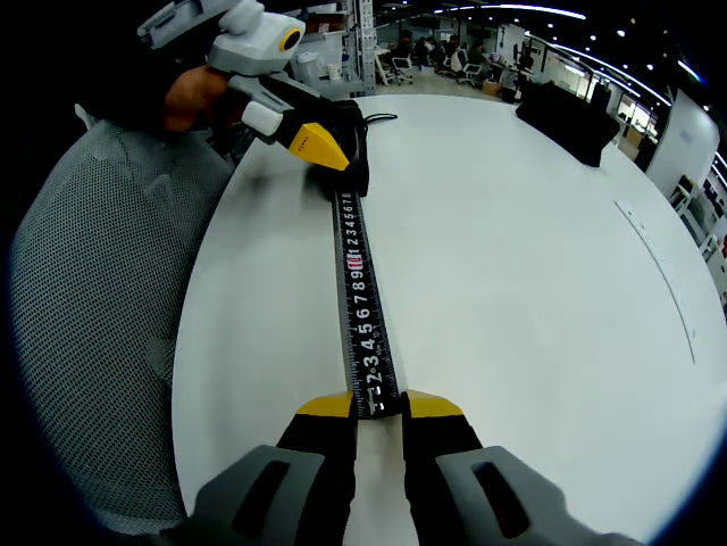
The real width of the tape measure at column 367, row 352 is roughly 1.0 in.
